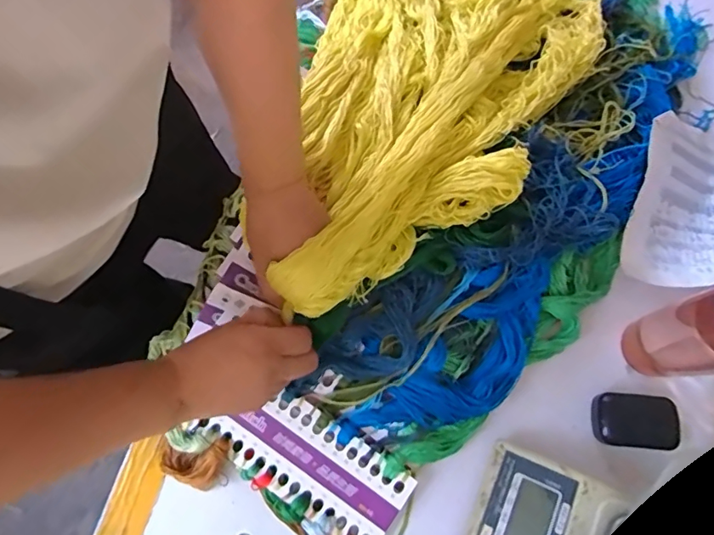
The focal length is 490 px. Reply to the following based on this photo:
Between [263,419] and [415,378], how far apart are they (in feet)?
0.50

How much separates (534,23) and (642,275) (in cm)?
31.5

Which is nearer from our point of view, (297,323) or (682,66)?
(297,323)

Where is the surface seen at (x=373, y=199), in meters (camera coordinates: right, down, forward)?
(0.015, -0.060, 0.433)

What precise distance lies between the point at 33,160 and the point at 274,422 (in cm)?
34.6

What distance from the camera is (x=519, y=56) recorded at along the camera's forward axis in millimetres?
587

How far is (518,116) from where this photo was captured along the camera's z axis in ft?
1.65

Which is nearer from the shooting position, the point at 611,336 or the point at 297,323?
the point at 297,323

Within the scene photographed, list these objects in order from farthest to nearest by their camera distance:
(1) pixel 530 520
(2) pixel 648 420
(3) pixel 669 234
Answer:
(3) pixel 669 234
(2) pixel 648 420
(1) pixel 530 520

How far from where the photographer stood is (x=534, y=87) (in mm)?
531

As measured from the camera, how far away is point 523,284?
50.2 cm

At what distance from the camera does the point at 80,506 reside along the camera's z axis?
107.2 centimetres

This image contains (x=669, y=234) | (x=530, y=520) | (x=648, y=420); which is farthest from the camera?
(x=669, y=234)

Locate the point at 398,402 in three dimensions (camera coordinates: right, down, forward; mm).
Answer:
(40, 130, 476)

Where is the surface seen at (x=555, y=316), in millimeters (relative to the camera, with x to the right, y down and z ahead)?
(209, 52, 518)

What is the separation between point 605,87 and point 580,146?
0.08 meters

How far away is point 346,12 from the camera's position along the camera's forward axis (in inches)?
23.40

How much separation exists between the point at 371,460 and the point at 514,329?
19.3 cm

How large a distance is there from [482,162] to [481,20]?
20.3 centimetres

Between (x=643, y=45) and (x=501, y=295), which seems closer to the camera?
(x=501, y=295)

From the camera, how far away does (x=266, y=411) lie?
47.7cm

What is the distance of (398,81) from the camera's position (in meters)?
0.50

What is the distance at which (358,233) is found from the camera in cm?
42.2
